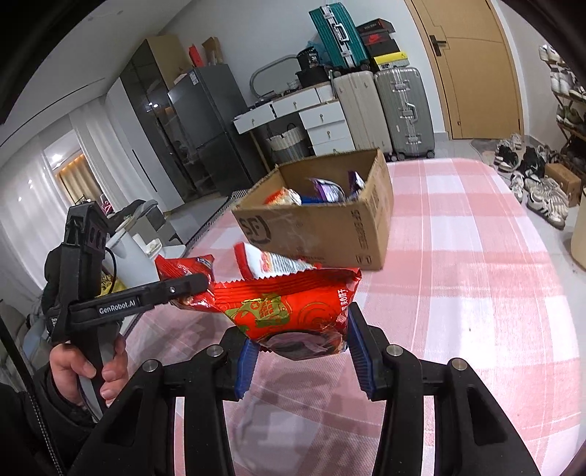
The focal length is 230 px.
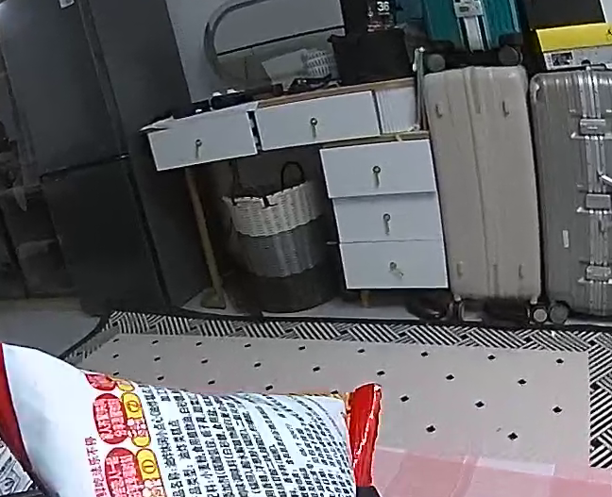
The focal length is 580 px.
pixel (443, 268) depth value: 2.147 metres.
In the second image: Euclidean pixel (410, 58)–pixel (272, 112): 0.559 metres.
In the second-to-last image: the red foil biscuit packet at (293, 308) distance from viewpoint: 0.095 metres.
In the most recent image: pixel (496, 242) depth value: 2.015 metres.
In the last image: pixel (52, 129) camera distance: 2.475 metres.
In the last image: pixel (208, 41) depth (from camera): 2.605 metres.
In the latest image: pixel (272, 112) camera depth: 2.177 metres.
